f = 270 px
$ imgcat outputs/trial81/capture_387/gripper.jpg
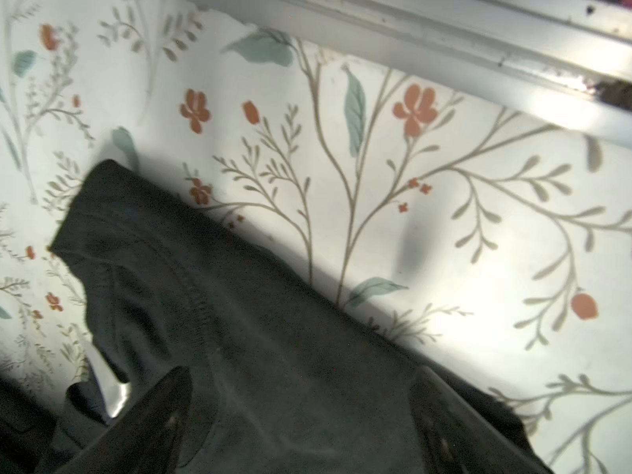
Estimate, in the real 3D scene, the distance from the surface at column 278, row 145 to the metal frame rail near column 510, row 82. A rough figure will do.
Around 8 cm
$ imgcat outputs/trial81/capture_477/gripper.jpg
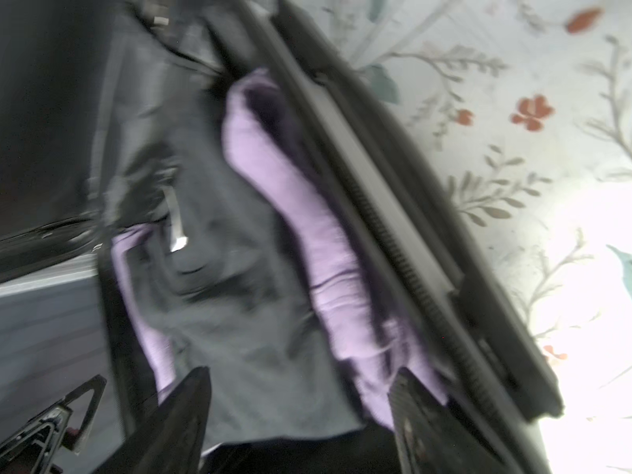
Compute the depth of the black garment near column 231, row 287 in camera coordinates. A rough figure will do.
Around 19 cm
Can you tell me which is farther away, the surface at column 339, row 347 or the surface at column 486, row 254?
The surface at column 486, row 254
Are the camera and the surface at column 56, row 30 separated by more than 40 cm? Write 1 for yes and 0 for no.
0
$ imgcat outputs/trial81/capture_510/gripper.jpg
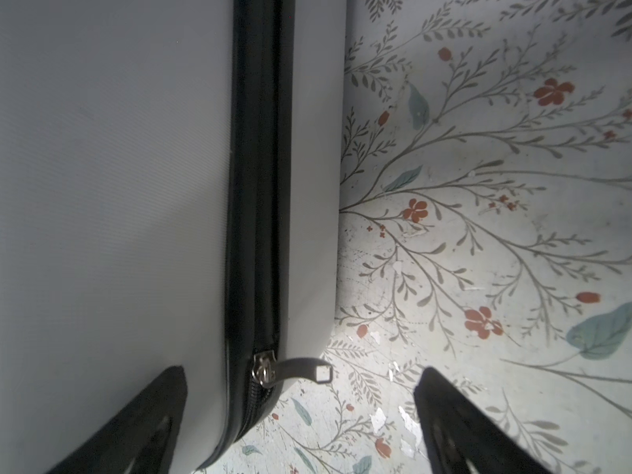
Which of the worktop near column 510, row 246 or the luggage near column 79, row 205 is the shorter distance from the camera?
The luggage
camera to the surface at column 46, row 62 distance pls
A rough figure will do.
Around 6 cm
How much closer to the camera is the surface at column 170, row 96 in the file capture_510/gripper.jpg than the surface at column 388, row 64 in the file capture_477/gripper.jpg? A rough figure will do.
10 cm
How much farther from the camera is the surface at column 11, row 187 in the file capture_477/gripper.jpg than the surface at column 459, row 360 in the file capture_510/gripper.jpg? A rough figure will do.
7 cm
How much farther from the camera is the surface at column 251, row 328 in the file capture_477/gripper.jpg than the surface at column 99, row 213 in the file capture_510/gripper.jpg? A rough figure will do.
10 cm
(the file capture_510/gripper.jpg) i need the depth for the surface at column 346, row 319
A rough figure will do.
Around 22 cm
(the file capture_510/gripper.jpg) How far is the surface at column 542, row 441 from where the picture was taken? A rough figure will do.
Around 16 cm
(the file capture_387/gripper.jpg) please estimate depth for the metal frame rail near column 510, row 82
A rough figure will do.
Around 9 cm
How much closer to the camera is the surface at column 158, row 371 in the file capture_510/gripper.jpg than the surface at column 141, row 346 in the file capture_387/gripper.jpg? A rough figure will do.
4 cm
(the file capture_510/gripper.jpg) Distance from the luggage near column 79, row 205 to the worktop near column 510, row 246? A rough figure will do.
Around 20 cm
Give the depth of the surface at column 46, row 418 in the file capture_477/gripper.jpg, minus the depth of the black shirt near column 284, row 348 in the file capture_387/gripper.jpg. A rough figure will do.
10 cm
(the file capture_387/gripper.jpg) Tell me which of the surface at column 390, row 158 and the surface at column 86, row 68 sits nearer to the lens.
The surface at column 390, row 158
